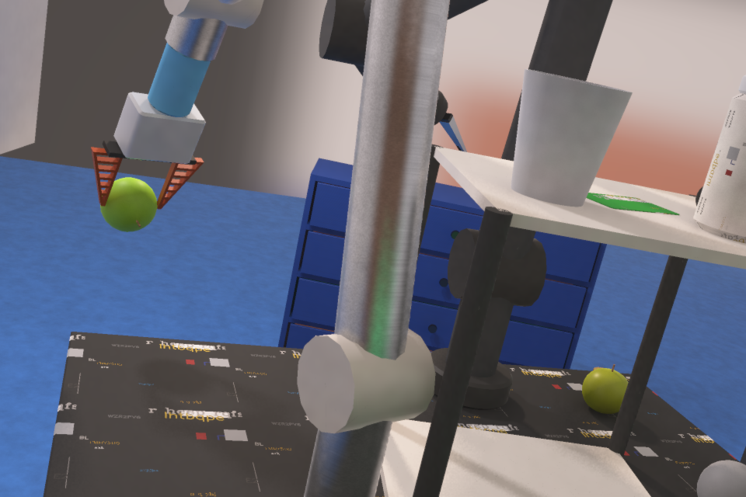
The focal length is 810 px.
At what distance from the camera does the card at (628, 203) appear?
roughly 72 cm

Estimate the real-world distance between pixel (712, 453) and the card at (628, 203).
roughly 47 cm

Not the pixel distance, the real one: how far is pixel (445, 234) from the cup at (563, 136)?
roughly 178 cm

